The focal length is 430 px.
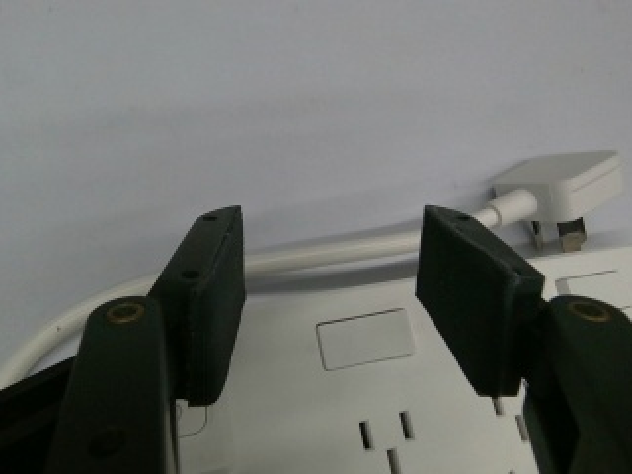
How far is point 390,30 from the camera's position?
0.652 ft

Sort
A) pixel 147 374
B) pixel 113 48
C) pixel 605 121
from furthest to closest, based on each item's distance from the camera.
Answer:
1. pixel 605 121
2. pixel 113 48
3. pixel 147 374

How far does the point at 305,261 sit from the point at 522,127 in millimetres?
128

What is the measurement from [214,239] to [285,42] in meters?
0.13

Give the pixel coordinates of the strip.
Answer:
[380,394]

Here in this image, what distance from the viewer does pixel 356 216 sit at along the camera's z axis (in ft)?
0.56

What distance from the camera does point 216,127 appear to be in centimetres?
16.6

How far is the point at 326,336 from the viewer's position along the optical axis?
127 millimetres

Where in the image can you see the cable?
[330, 253]

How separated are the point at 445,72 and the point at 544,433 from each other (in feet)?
0.56

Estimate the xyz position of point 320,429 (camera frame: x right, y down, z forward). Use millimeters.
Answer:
(1, 54, 120)

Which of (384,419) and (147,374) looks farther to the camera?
(384,419)

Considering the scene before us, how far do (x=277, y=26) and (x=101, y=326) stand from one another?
0.16 m

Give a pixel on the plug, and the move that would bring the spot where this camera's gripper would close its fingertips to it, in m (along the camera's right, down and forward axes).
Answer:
(567, 178), offset (0.082, -0.023, 0.041)

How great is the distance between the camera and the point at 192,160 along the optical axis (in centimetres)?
16.0

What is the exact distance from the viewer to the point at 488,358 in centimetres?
8.3

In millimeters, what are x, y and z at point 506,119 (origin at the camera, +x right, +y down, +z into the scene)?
(88, -54, 199)

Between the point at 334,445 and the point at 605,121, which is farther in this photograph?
the point at 605,121

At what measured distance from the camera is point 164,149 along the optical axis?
0.16 metres

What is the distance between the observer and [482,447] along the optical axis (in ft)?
0.42
